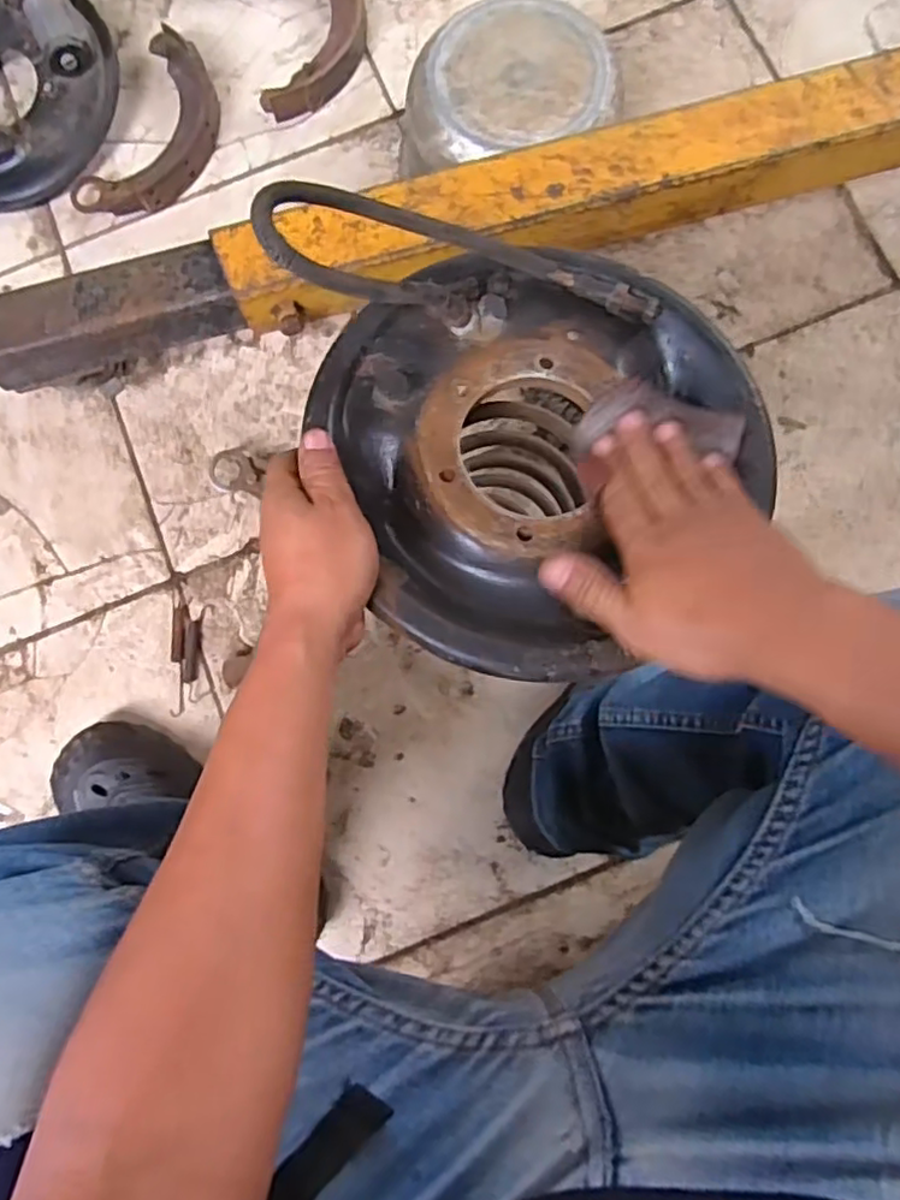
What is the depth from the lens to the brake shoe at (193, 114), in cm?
83.2
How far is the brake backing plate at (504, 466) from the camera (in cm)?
43.6
